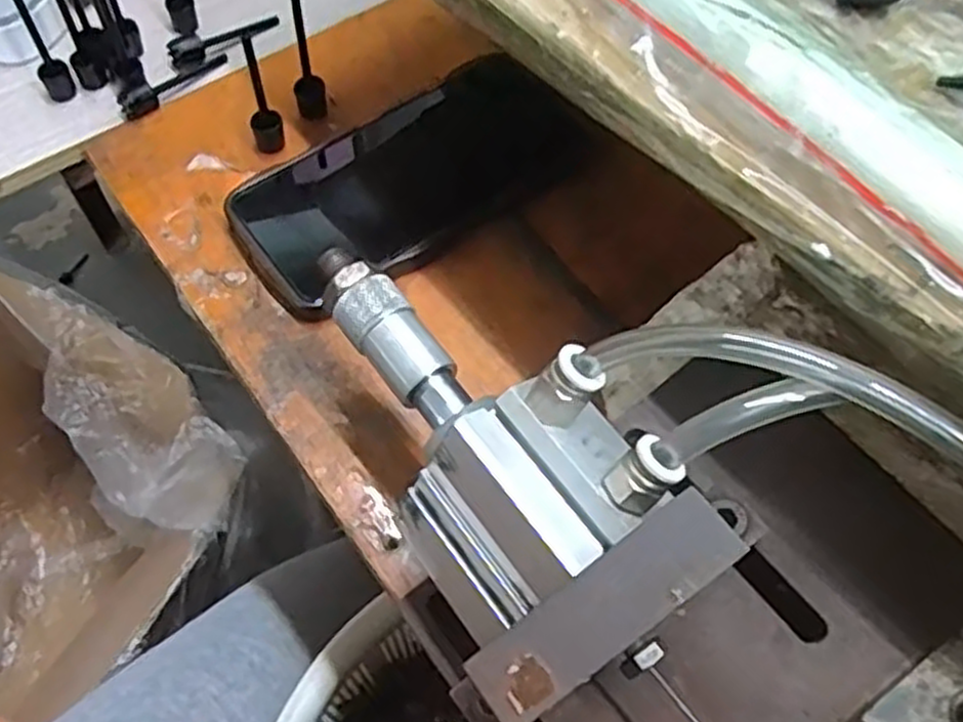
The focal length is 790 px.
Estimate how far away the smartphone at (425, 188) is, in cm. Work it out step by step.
Edges: (252, 268), (562, 100)
Actual span across the line of sight: about 16.1 cm
Span in the image = sqrt((562 - 252)^2 + (268 - 100)^2) = 353 px
Distance from the camera = focal length * actual span / span in the image = 790 * 16.1 / 353 = 36.0 cm
